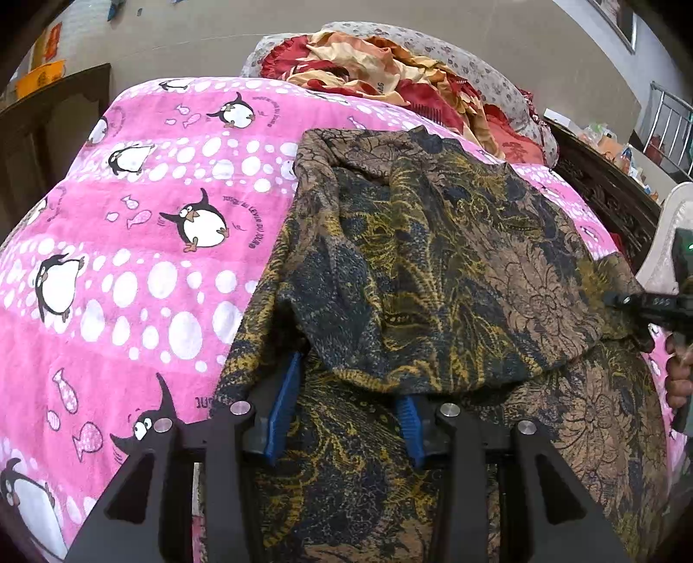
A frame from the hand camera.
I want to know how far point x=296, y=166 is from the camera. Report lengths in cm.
17.9 centimetres.

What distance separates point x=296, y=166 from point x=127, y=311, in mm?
148 millimetres.

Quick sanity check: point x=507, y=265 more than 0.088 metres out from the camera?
Yep.

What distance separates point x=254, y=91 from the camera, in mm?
211 millimetres.

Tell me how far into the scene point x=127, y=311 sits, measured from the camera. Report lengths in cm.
10.1 centimetres.

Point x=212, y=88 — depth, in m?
0.201 metres.

